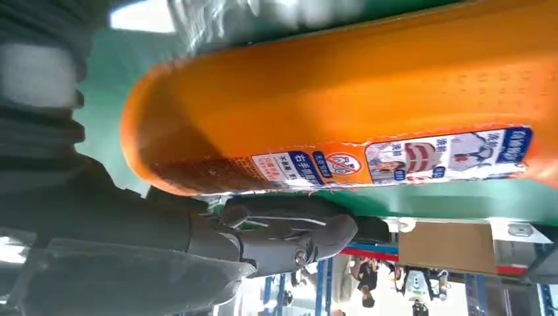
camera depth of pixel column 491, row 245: 70.3 cm
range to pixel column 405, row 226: 72.1 cm
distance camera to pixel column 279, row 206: 53.8 cm
